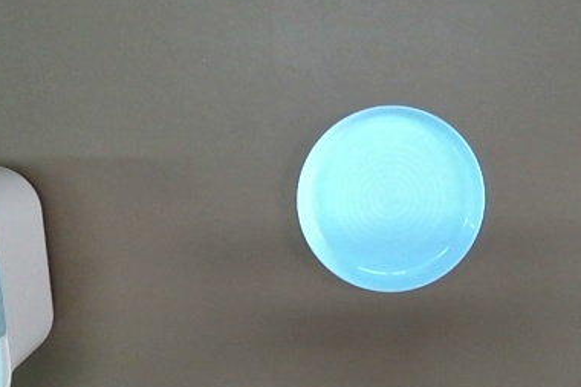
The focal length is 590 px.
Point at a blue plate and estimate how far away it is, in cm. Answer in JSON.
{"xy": [390, 187], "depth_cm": 59.4}
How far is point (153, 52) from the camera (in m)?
0.572
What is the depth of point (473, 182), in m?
0.583
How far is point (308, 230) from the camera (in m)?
0.591
